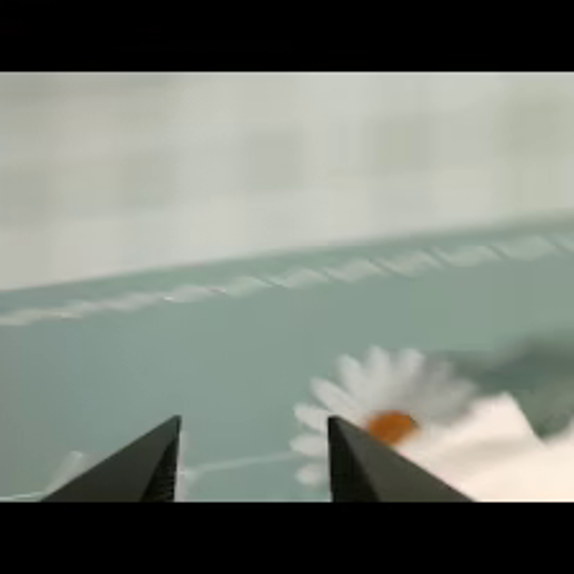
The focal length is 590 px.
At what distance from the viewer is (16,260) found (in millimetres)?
395

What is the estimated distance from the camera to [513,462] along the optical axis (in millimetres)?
364

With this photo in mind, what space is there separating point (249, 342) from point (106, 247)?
0.115 metres

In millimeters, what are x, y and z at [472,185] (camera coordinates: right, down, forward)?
(144, -86, 380)

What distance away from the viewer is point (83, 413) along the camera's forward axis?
0.391 meters

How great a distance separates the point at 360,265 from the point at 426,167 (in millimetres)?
76

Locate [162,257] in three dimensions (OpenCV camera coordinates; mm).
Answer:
(-58, -41, 391)

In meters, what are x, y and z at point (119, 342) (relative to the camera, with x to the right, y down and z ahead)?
(-0.087, 0.015, 0.391)

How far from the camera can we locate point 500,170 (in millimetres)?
380

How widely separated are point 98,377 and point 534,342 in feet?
0.933

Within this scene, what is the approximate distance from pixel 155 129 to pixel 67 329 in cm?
14.6

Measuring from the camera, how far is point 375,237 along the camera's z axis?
384 mm

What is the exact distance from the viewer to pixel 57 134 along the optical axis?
39.5cm

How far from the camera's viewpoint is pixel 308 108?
387 mm

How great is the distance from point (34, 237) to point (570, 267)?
0.351 metres

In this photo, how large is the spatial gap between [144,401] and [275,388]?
8.7 centimetres

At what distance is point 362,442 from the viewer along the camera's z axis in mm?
169

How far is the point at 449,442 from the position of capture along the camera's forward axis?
0.368m
